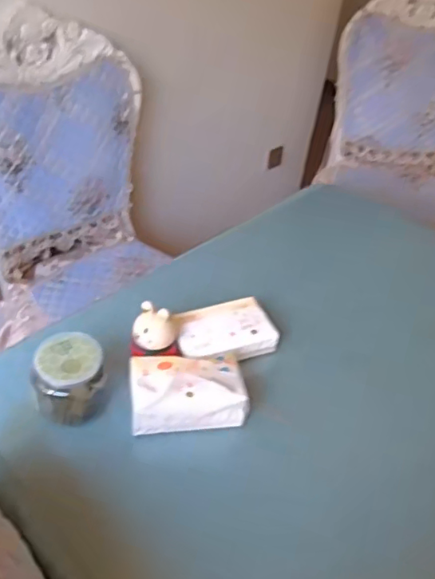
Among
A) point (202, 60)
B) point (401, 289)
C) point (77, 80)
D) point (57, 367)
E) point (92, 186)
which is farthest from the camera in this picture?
point (202, 60)

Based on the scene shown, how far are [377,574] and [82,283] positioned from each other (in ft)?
3.134

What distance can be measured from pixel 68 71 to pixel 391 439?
1088 millimetres

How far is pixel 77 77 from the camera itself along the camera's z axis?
131.8cm

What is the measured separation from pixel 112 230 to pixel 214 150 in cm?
61.8

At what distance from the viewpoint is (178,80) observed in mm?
1712

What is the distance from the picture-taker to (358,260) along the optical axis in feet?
3.059

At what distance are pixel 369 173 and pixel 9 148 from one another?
1.287 metres

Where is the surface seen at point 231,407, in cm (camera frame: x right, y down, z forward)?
(1.9, 16.3, 75.9)

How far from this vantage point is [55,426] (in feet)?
2.458

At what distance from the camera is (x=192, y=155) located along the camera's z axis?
1.949 m

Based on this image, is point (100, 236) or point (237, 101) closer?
point (100, 236)

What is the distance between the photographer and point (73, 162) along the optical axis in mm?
1396

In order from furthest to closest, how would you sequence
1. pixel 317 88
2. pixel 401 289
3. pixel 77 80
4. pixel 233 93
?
1. pixel 317 88
2. pixel 233 93
3. pixel 77 80
4. pixel 401 289

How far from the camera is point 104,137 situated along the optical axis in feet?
4.689

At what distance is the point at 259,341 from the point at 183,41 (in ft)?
3.772

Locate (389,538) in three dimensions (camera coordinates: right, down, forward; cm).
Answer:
(24.9, 36.2, 80.3)

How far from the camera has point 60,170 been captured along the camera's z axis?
138.1 centimetres

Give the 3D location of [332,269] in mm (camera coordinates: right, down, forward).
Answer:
(198, -34, 951)

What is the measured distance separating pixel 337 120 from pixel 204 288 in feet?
4.325

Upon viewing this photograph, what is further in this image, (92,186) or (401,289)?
(92,186)

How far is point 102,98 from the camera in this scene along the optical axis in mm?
1379

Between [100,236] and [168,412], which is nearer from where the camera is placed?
[168,412]
